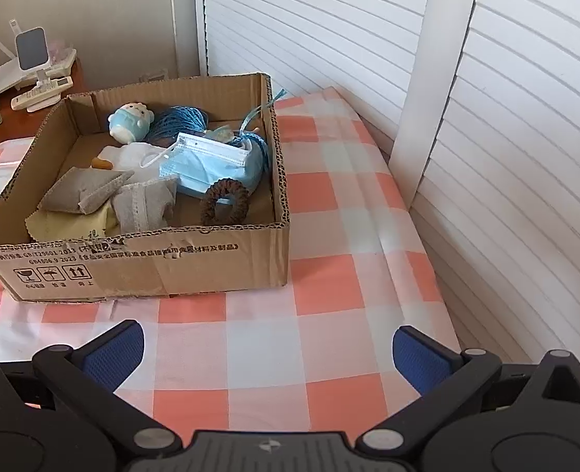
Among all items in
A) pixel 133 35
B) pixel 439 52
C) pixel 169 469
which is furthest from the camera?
pixel 133 35

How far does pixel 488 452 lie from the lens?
50 mm

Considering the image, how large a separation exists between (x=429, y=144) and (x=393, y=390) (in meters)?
0.25

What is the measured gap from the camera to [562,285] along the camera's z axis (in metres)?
0.29

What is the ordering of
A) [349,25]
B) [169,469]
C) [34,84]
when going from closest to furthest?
[169,469] → [349,25] → [34,84]

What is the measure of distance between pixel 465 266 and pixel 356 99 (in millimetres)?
274

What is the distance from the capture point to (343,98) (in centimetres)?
54.4

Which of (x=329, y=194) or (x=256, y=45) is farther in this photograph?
(x=256, y=45)

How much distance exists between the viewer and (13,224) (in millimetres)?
291

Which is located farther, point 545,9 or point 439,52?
point 439,52

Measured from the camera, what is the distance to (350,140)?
1.524ft

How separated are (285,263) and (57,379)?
8.98 inches

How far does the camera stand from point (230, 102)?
0.45 meters

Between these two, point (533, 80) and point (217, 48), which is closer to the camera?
point (533, 80)

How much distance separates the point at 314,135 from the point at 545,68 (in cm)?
28.5

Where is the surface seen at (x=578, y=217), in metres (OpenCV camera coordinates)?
(0.240, -0.015, 0.258)

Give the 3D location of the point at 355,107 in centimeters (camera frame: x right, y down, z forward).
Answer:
(9.5, -18.3, 53.1)

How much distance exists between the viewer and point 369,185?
0.41 metres

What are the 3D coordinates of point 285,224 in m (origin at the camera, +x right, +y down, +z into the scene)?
(-0.003, -0.008, 0.263)

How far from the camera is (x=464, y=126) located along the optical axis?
1.105ft

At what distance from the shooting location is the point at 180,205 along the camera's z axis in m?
0.35

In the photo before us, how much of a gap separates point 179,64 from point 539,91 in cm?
98.0

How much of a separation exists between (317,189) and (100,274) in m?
0.23
